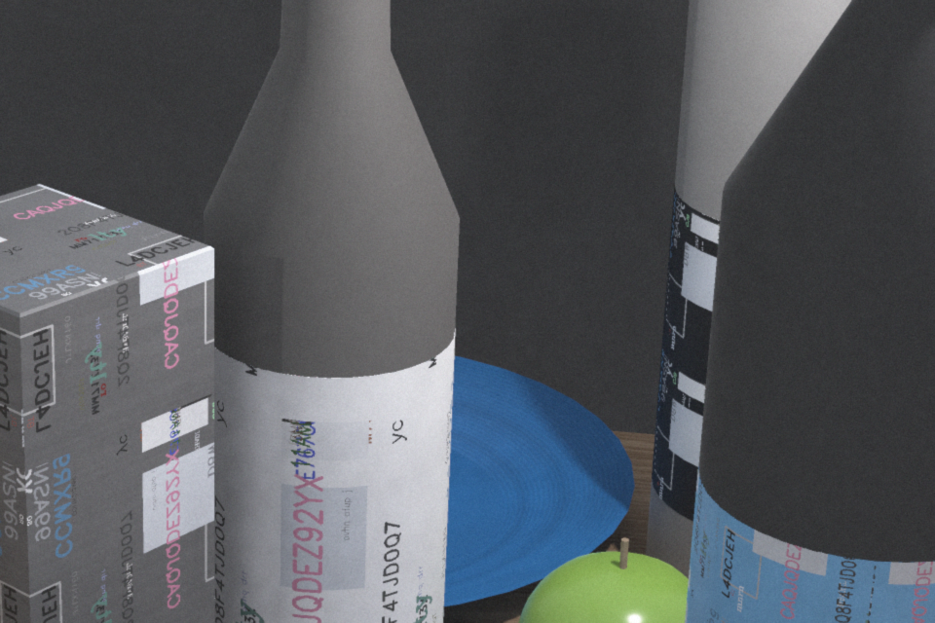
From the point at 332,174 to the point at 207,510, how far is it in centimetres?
10.4

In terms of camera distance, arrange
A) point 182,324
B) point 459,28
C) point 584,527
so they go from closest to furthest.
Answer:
point 182,324 → point 584,527 → point 459,28

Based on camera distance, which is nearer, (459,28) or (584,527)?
(584,527)

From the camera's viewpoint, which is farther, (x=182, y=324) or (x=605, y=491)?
(x=605, y=491)

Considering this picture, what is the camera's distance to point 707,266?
0.808 metres

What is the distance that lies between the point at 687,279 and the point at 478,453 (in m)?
0.177

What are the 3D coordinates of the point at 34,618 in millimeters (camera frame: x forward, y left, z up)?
(636, 117, -83)

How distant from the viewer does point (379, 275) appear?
0.670 m

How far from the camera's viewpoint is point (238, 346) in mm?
686

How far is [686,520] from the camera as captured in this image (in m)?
0.846

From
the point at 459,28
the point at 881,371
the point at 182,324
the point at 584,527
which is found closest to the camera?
the point at 881,371

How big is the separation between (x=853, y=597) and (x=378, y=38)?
210 mm

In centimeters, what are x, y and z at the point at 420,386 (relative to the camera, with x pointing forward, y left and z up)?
(69.4, 1.4, -2.2)

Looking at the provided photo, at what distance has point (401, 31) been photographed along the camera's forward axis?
1291mm

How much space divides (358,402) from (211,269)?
2.48 inches

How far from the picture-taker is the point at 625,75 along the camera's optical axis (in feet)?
4.217

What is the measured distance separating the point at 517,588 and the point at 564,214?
474 millimetres

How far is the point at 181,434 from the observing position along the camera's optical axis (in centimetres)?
66.2

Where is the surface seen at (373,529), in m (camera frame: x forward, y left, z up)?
(0.702, 0.028, -0.065)

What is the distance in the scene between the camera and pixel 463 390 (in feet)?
3.281

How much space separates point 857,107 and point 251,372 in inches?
8.32

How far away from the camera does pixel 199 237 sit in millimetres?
1351

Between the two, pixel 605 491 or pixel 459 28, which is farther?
pixel 459 28
